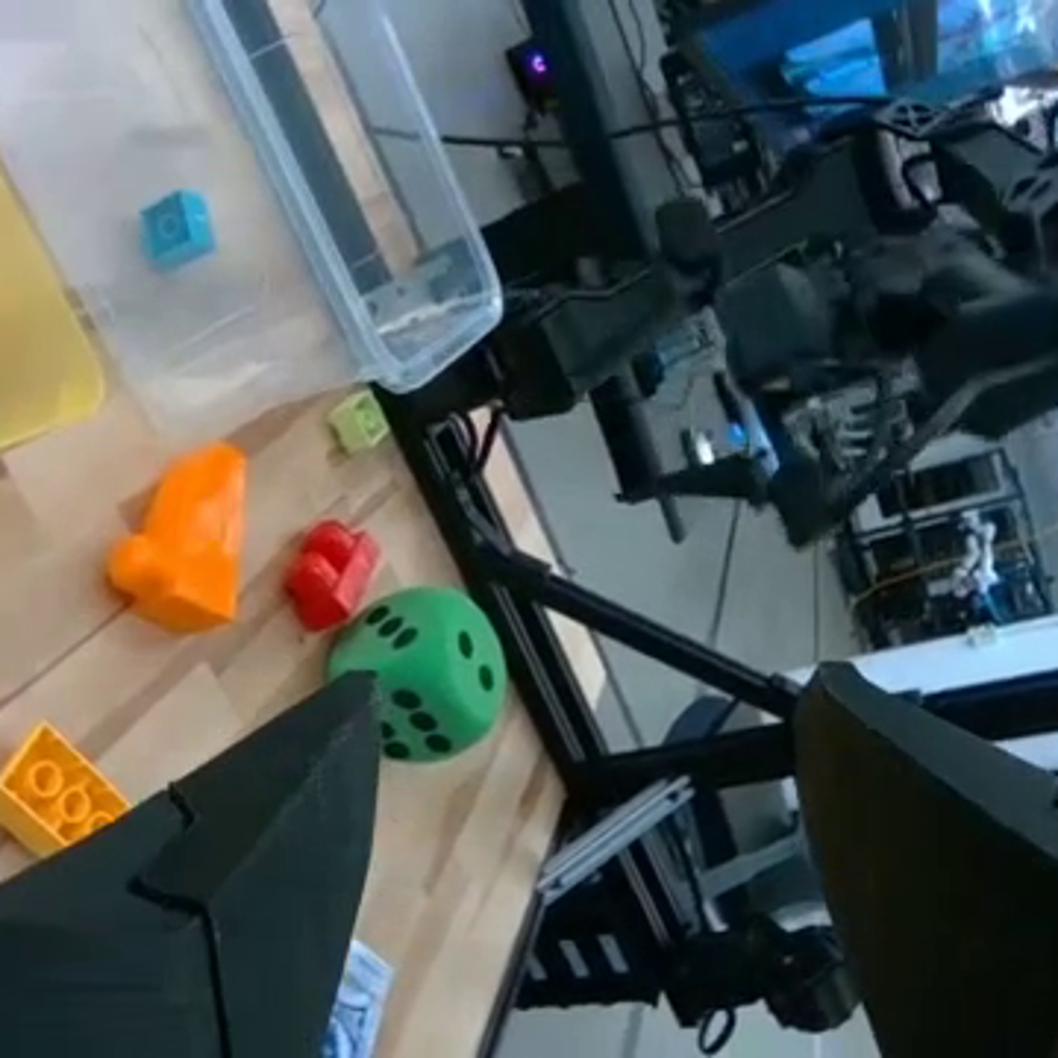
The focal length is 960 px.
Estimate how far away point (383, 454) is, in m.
0.69
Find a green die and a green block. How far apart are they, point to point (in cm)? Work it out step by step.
Green die: at (421, 642), depth: about 53.7 cm
Green block: at (357, 421), depth: about 64.1 cm
Offset across the image: about 14.6 cm
Depth offset = 64.1 - 53.7 = 10.4 cm
Total distance = sqrt(offset across the image^2 + depth offset^2) = sqrt(14.6^2 + 10.4^2) = 17.9 cm
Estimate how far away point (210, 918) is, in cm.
6.1
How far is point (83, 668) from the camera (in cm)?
41.5
